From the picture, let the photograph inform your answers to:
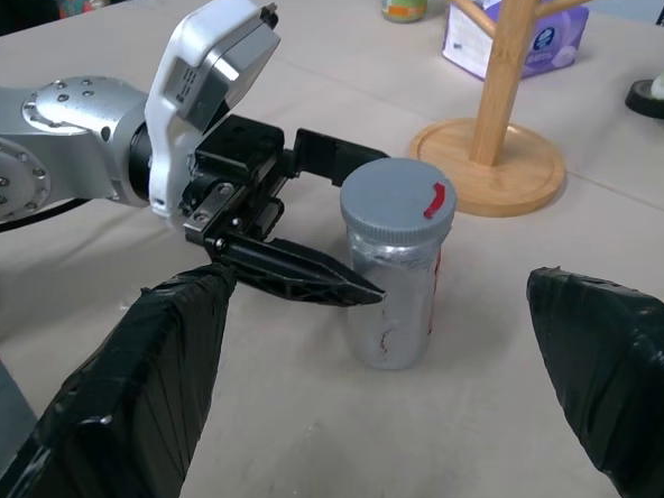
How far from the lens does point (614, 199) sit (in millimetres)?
331

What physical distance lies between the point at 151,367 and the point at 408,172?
15.8 centimetres

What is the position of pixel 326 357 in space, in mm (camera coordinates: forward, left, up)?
(249, 3, -61)

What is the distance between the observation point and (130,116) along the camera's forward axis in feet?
0.713

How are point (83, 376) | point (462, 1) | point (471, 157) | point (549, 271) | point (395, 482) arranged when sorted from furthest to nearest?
1. point (471, 157)
2. point (462, 1)
3. point (395, 482)
4. point (549, 271)
5. point (83, 376)

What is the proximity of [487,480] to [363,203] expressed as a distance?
0.458ft

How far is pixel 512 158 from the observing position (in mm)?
350

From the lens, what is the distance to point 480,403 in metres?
0.227

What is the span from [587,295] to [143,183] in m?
0.208

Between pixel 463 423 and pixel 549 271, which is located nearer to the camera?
pixel 549 271

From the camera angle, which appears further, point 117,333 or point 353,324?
point 353,324

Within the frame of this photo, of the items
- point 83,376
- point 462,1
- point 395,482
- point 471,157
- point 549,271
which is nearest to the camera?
point 83,376

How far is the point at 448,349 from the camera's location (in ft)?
0.817

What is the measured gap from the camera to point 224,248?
7.60 inches

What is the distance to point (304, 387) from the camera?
0.777 feet

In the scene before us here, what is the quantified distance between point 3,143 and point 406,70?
397 millimetres

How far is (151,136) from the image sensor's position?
19.5cm

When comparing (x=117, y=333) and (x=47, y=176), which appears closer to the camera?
(x=117, y=333)

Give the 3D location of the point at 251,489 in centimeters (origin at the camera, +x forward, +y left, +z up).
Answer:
(20.3, 3.7, -11.1)

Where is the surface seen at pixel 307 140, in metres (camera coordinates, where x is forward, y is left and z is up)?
(0.246, 0.014, 0.061)

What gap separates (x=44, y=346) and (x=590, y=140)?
443mm

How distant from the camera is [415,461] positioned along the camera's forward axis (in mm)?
210

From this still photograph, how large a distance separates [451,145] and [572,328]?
0.308 metres
